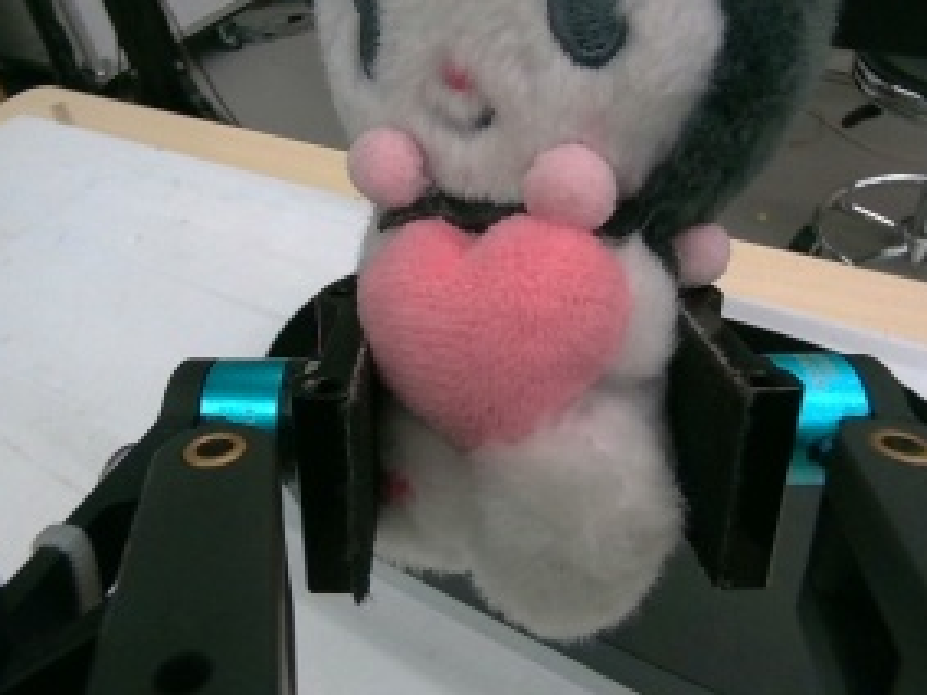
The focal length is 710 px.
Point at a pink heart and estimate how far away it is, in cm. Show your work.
Pixel: (492, 309)
Edges: (406, 226), (575, 395)
Size in the image = sqrt((575 - 406)**2 + (395 - 226)**2) = 239 px
True size ~ 2.7 cm
Distance = focal length * true size / size in the image = 710 * 2.7 / 239 = 8.0 cm
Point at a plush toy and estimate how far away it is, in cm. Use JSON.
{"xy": [574, 47], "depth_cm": 7.5}
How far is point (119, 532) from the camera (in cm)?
7.1
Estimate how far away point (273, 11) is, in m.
2.580
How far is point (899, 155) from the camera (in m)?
1.497
